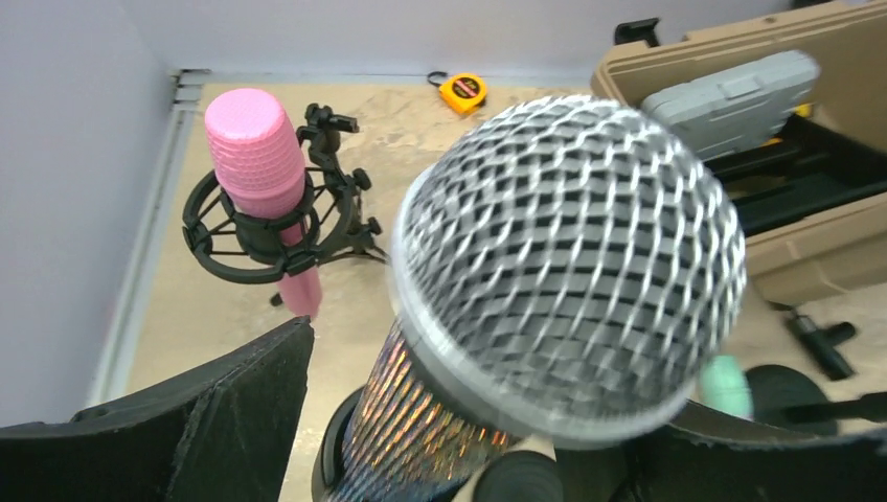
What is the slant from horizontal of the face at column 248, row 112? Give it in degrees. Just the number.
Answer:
7
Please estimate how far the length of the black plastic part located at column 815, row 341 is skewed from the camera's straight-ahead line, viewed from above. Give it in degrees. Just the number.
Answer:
29
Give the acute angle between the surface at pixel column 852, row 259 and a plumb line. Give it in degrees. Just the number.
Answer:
2
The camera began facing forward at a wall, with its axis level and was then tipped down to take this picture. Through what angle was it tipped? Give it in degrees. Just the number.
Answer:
66
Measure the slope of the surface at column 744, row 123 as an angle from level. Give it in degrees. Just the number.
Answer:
81
